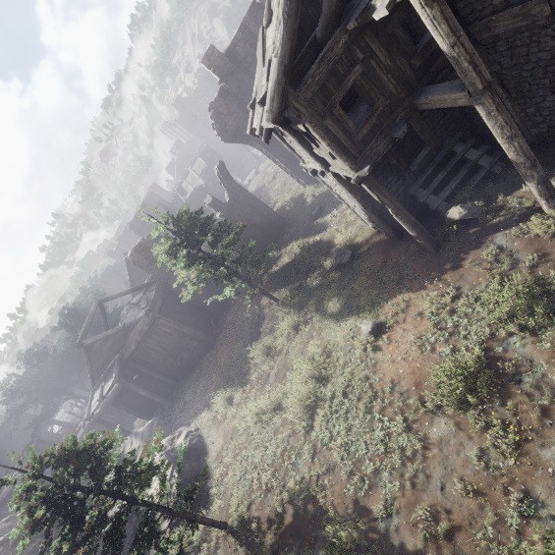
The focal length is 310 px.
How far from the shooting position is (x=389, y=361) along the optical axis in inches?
414

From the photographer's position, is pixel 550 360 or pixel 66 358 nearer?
pixel 550 360

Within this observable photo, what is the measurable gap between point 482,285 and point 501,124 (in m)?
4.36

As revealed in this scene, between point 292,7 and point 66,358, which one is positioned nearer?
point 292,7

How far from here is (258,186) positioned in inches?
1683

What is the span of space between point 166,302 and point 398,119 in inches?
815

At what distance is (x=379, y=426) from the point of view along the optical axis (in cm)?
942

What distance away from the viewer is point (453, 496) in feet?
23.2

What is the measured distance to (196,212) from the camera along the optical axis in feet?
54.3

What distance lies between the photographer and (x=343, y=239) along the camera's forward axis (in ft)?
57.0

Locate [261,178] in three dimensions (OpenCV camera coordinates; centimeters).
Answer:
(-221, -1360, 4362)

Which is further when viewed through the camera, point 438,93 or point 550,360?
point 438,93

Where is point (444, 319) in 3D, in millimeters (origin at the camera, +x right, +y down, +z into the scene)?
(5165, 1321, 9726)

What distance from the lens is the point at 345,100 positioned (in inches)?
528

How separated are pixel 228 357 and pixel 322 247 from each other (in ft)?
31.0

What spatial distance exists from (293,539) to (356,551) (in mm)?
2431

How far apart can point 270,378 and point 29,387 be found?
42345mm

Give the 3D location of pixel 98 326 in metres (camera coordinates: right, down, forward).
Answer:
(-24.17, 6.67, 42.19)

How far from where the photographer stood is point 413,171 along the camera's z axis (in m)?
12.6

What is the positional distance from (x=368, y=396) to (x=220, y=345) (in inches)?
558

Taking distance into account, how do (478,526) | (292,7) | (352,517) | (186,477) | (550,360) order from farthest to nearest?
(186,477) > (352,517) > (292,7) > (550,360) > (478,526)

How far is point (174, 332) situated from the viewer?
23229 mm

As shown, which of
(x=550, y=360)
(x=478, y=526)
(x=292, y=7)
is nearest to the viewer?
(x=478, y=526)
